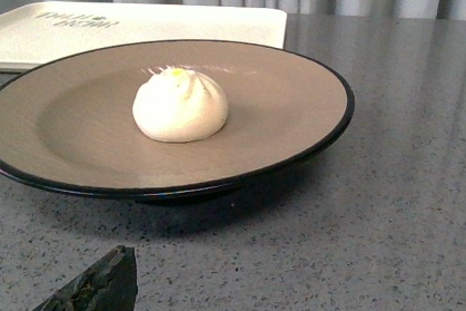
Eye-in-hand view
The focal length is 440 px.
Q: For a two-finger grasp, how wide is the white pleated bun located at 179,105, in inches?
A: 2.2
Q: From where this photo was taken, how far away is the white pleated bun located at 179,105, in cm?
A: 25.8
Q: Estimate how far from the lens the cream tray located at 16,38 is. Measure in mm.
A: 552
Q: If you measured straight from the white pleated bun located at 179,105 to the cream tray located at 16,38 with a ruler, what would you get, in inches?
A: 16.3
